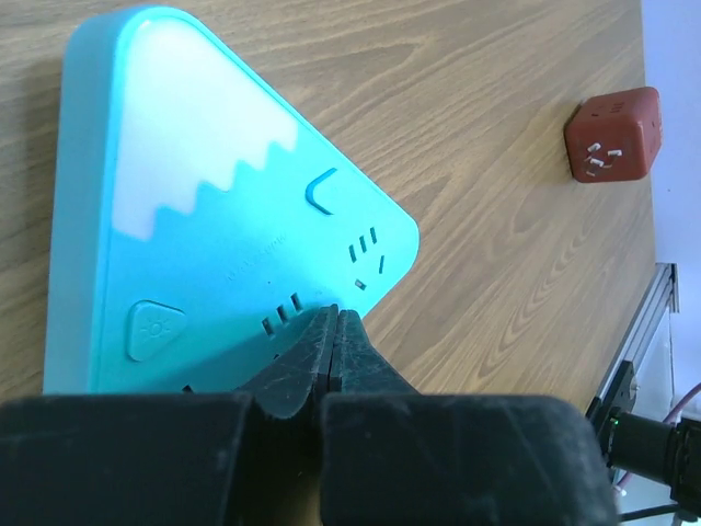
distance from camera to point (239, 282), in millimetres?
Maybe 110 mm.
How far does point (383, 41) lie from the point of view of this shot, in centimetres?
The camera is 17.6 cm from point (383, 41).
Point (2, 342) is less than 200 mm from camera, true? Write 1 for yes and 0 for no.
1
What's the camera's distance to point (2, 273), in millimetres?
The depth is 100 mm.
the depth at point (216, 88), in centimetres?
Point (216, 88) sits about 9.2 cm away.
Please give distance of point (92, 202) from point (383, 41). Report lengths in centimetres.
~14.0 cm
